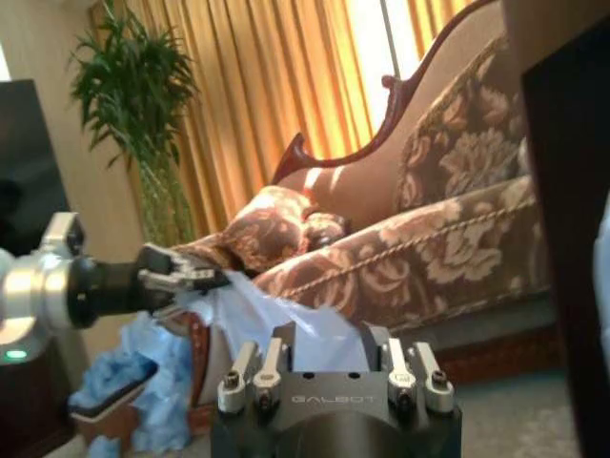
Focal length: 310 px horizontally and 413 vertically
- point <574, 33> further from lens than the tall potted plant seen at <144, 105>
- no
